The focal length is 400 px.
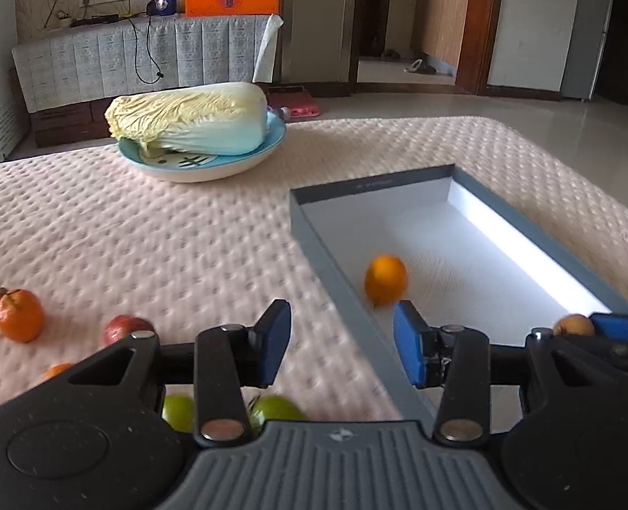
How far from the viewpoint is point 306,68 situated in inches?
81.02

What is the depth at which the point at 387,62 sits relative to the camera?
120.53 inches

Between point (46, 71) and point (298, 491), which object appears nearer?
point (298, 491)

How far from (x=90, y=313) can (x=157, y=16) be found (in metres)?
1.733

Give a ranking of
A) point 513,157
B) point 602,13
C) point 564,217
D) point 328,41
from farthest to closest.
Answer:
point 602,13 → point 328,41 → point 513,157 → point 564,217

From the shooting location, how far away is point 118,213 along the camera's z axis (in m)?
0.367

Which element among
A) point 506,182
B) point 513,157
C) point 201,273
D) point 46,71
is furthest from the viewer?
point 46,71

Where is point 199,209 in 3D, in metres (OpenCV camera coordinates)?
(-0.111, -0.043, 0.379)

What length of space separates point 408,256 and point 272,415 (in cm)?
18.4

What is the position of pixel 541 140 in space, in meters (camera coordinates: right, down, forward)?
(1.306, -0.639, 1.993)

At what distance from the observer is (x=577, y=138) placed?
81.91 inches

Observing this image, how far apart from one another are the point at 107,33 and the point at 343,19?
48.93 inches

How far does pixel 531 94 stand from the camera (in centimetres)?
258.7

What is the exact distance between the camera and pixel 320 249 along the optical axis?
283 mm

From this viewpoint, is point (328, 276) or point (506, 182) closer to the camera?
point (328, 276)

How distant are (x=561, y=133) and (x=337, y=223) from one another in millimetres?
2434

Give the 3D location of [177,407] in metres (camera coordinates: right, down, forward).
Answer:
(-0.072, 0.081, 0.194)

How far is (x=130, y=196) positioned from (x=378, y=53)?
11.124ft

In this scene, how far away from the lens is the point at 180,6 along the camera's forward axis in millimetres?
1592

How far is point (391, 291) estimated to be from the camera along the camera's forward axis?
270 millimetres

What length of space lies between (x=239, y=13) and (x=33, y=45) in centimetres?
93.9

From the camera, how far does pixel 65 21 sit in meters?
1.522

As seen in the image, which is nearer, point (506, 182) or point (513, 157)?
point (506, 182)
